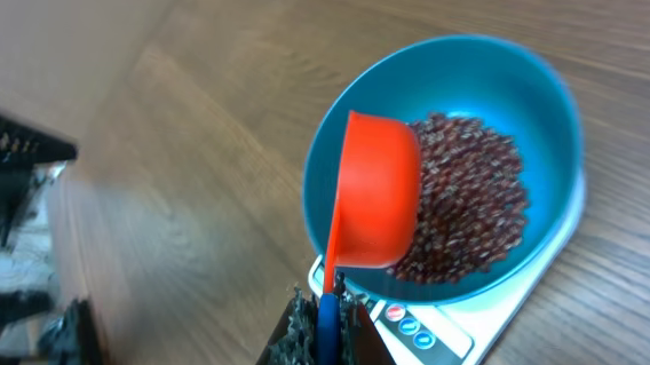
Query: How far would I have to move to get from the orange scoop at (375, 191) to the surface at (243, 7) in a straight line (millimetres)? A rough figure will do.
Result: 598 mm
Query: What's the z-distance of the orange scoop at (375, 191) from the camera (millimetres)? A rough figure will do.
Result: 135 mm
Query: How far away from the viewer does the surface at (642, 171) sit (millimetres)? A rough figure will do.
Result: 234 mm
Query: Checking: how far is the surface at (243, 7) from my camera right now (millimetres)? A rough figure will do.
Result: 629 mm
